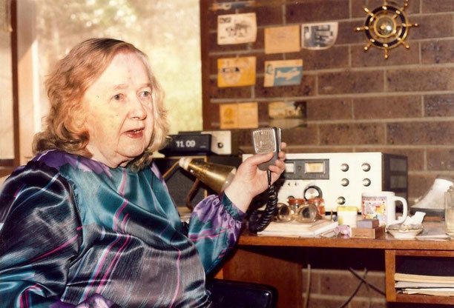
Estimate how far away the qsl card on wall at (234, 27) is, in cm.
289.6
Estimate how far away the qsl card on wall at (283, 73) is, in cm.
282.2
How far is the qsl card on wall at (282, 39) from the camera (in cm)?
282.0
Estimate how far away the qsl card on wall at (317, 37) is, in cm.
275.6
